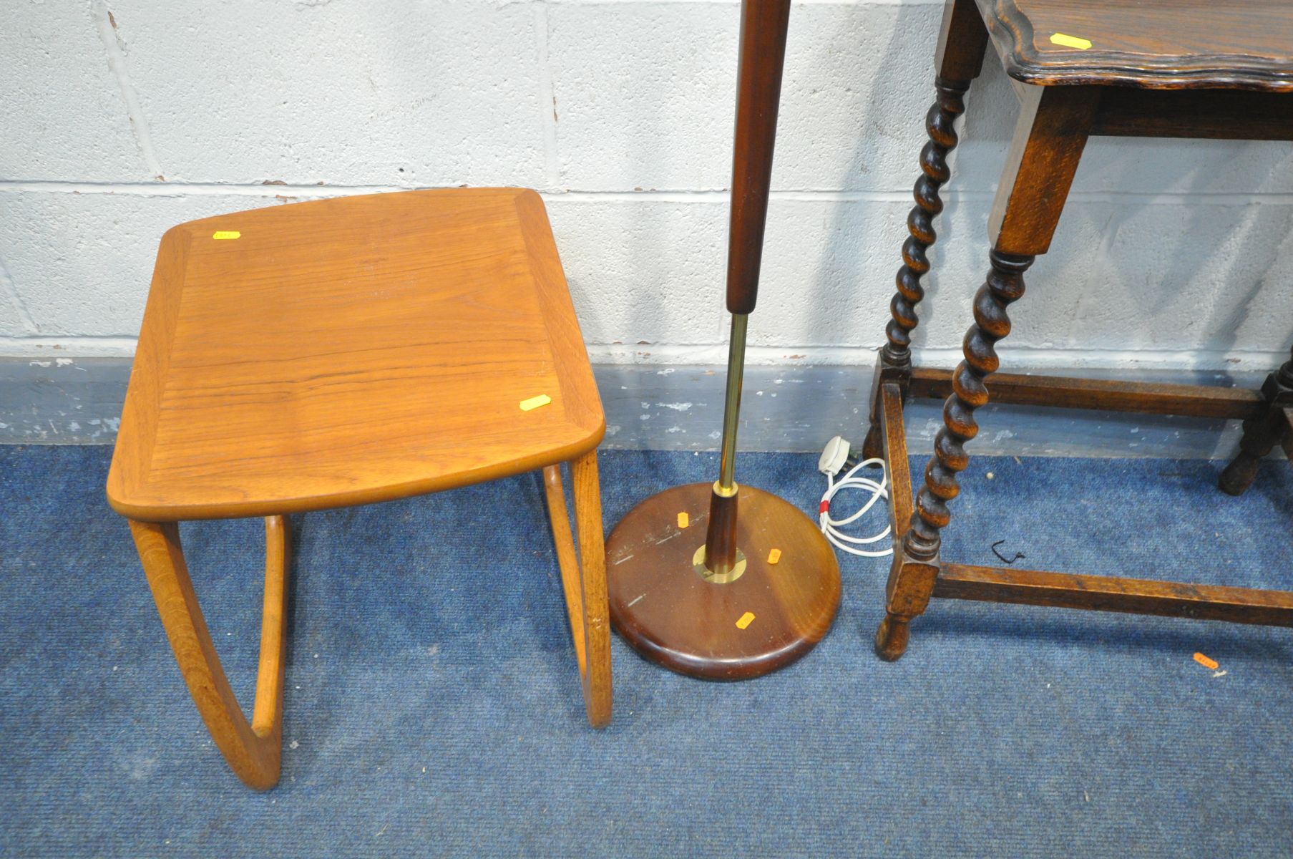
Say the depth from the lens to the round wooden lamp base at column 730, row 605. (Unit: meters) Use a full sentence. The estimated depth of the round wooden lamp base at column 730, row 605 from the camera is 1.49 metres.
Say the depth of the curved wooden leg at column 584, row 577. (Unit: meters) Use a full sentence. The estimated depth of the curved wooden leg at column 584, row 577 from the camera is 1.21 metres.
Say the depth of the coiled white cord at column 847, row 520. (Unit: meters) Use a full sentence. The estimated depth of the coiled white cord at column 847, row 520 from the camera is 1.65 metres.
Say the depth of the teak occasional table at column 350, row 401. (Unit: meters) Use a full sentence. The estimated depth of the teak occasional table at column 350, row 401 from the camera is 1.09 metres.
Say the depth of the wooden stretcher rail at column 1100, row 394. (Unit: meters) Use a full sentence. The estimated depth of the wooden stretcher rail at column 1100, row 394 from the camera is 1.60 metres.
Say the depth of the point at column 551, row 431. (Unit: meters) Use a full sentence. The estimated depth of the point at column 551, row 431 from the camera is 1.06 metres.
